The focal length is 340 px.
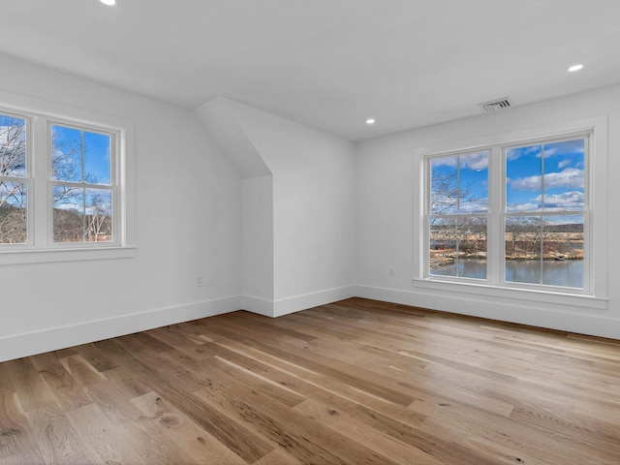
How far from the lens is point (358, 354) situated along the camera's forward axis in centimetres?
308

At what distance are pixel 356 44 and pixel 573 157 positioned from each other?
118 inches

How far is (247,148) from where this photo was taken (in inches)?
167

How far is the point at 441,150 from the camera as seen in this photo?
4.74m

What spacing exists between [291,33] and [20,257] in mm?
3009

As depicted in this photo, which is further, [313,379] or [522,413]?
[313,379]

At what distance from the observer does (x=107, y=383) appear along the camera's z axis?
248 cm

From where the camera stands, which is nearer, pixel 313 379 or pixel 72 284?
pixel 313 379

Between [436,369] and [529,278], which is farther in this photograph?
[529,278]

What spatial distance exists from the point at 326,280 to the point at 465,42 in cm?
352

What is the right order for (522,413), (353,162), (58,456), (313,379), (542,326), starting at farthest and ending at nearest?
(353,162) → (542,326) → (313,379) → (522,413) → (58,456)

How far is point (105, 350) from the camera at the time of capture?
314 centimetres

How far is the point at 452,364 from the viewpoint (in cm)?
282

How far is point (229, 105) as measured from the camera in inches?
153

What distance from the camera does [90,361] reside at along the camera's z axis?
2.87 meters

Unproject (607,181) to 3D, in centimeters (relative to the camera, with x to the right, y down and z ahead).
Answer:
(315, -54, 354)

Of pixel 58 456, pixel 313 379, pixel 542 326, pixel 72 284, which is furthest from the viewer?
pixel 542 326

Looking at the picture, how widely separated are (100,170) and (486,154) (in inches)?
185

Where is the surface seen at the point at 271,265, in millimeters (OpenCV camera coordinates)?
(-500, 436, 4383)

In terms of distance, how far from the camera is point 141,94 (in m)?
3.71

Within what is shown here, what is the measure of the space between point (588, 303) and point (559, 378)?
62.2 inches

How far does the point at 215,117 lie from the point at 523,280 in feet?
14.2

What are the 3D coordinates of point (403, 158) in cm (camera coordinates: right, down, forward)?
(142, -113, 511)
